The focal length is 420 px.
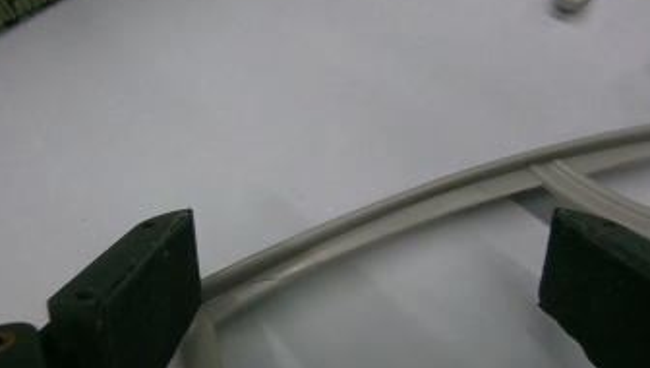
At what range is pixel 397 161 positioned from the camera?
132mm

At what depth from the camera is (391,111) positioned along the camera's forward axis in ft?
0.467

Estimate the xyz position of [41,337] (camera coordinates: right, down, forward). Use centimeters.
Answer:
(-4.0, 2.2, 5.8)

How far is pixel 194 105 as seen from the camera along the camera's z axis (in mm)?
156

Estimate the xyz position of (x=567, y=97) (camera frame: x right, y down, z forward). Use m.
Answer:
(0.078, -0.028, 0.135)

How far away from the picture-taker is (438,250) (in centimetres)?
11.5

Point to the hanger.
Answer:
(387,227)

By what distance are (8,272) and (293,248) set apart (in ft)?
0.299

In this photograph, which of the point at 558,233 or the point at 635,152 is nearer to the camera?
the point at 558,233

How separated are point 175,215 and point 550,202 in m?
0.089

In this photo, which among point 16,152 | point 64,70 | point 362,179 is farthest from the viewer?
point 64,70

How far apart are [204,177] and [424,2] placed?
10.9cm

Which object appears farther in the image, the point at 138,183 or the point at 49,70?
the point at 49,70

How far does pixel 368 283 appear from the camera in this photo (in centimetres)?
11.3

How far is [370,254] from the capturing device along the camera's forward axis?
0.117 meters

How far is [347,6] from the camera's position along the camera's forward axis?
17.3 cm

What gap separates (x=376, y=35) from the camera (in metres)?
0.162
